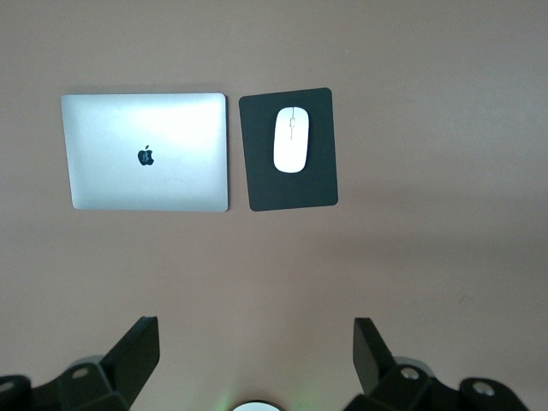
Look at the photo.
Along its longest axis, how long is the silver laptop? Reply in plain English.
Answer: Lengthwise, the silver laptop comes in at around 30.4cm.
Give me the width of the white mouse at (292, 120), please. Reply in plain English.
Answer: Side to side, the width of the white mouse at (292, 120) is about 5.9cm.
In the real world, how wide is the silver laptop? Reply in plain English.
Answer: The real width of the silver laptop is roughly 20.9cm.
Length of the white mouse at (292, 120)? Reply in plain English.
Answer: The overall length of the white mouse at (292, 120) works out to 11.3cm.
